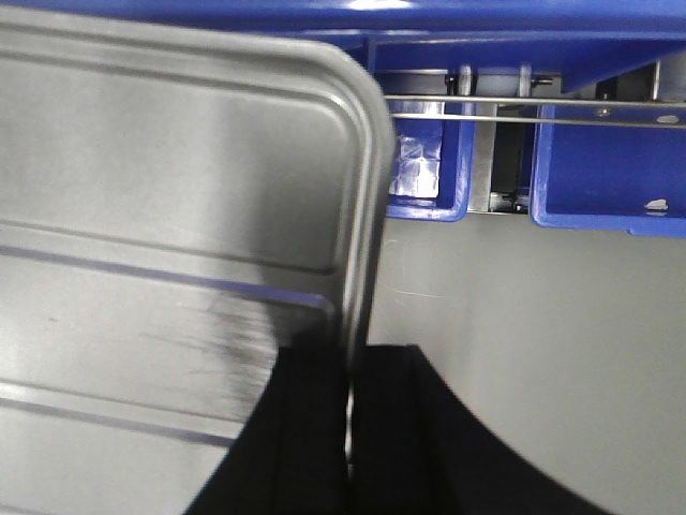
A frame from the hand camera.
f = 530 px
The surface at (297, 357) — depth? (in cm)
10.5
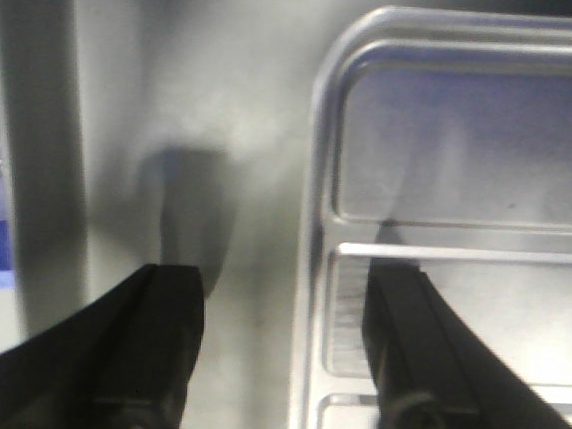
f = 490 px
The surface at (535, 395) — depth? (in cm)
7.6
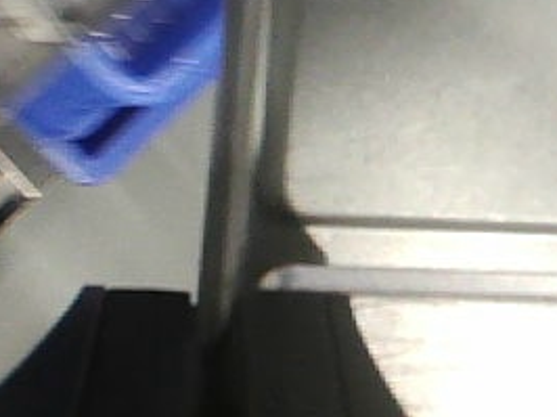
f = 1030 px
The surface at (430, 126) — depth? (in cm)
13.6
